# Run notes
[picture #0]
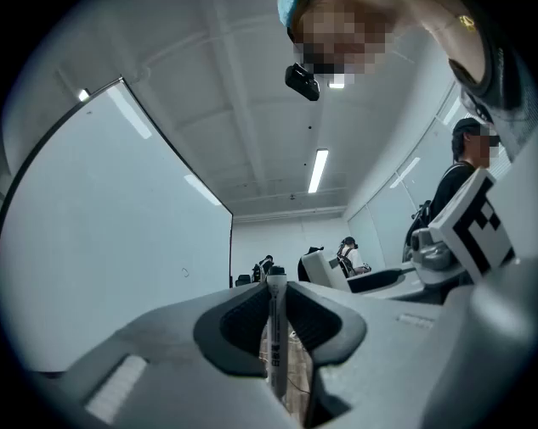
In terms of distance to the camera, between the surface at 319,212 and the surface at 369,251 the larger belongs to the surface at 319,212.
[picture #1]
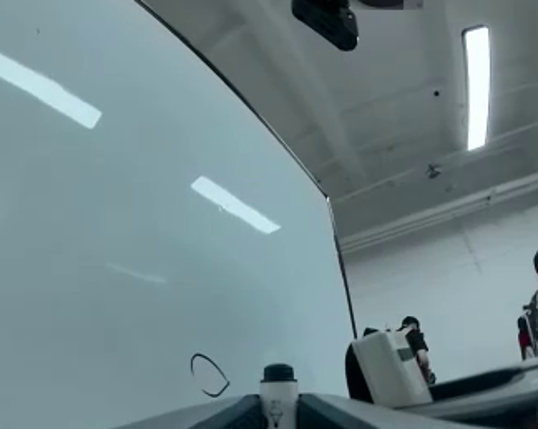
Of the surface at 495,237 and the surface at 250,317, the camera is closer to the surface at 250,317.
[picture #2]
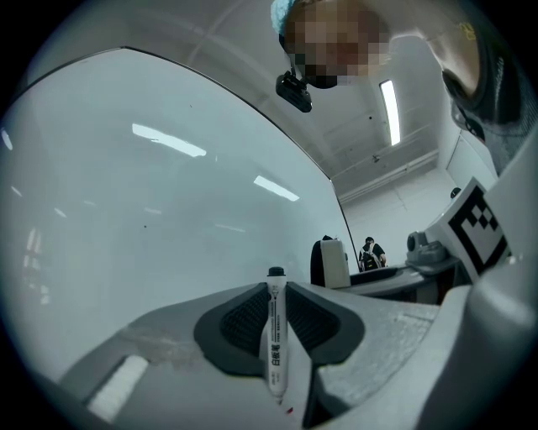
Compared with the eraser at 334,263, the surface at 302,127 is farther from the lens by 190 cm.
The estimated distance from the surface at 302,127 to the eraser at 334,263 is 261 cm.
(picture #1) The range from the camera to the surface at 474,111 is 231 cm.
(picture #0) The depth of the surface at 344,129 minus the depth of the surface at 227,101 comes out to 38 cm.
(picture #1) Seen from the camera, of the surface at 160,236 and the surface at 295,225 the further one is the surface at 295,225.
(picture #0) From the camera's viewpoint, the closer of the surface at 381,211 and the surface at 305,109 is the surface at 305,109.
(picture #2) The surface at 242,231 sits 17 cm from the camera.
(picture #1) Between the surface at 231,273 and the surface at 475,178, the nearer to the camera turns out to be the surface at 231,273.
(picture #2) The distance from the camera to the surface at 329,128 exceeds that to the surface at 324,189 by 143 cm.
